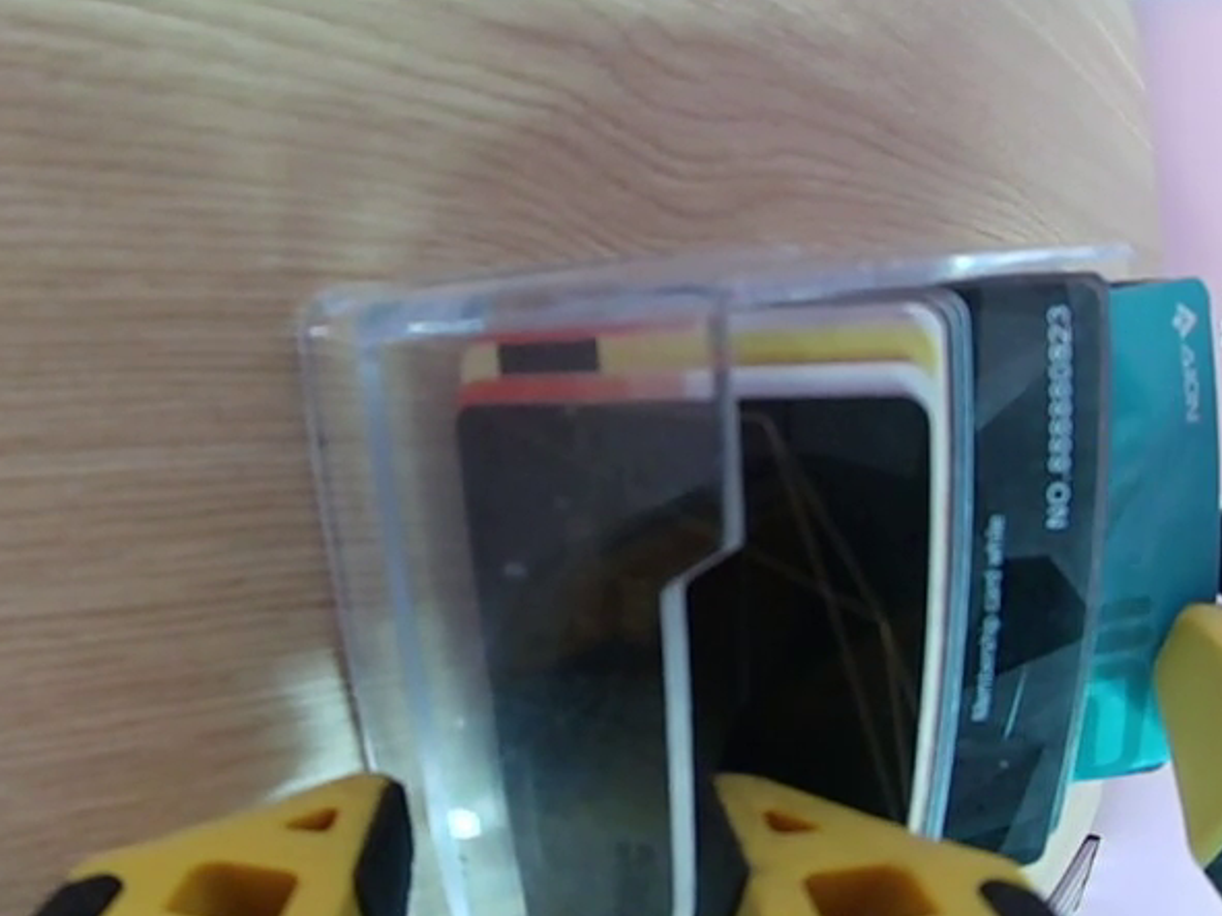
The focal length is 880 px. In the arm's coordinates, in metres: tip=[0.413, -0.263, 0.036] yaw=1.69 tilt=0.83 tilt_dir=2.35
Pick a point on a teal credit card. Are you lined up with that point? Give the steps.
Teal credit card: at (1163, 402)
Spot straight below the gripper: (448, 753)
Gap right in the picture ≈ 0.081 m
Gap up in the picture ≈ 0.046 m
Picture right, in the arm's axes = (cos(yaw), sin(yaw)) = (cos(1.69), sin(1.69)) = (-0.119, 0.993)
Picture up, in the arm's axes = (-sin(yaw), cos(yaw)) = (-0.993, -0.119)
Move = gap right · picture right + gap up · picture up = 0.081 · (-0.119, 0.993) + 0.046 · (-0.993, -0.119) = (-0.055, 0.075) m
Goal = tip + move = (0.413, -0.263) + (-0.055, 0.075) = (0.358, -0.188) m
Distance to move = √((-0.055)² + 0.075²) = 0.093 m
Lined up (within 0.02 m)? 0.093 ≥ 0.02, so no
